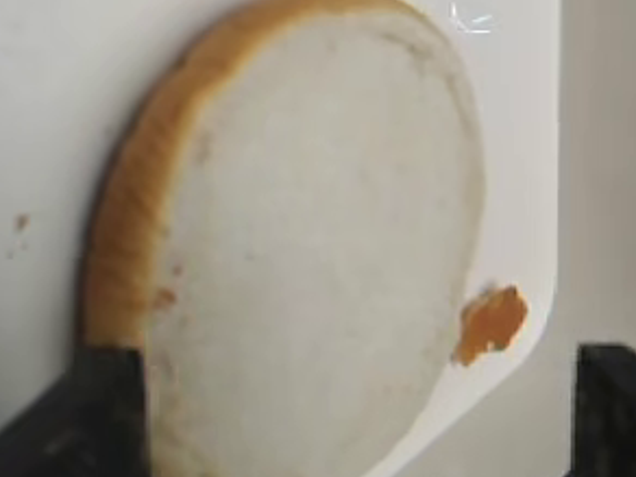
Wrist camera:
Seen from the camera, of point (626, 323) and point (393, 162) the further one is point (626, 323).
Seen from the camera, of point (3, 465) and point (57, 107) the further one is point (57, 107).
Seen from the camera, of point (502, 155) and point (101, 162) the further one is point (502, 155).
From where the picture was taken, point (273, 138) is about 15.3 cm away.
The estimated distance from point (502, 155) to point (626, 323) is 6.0 cm.
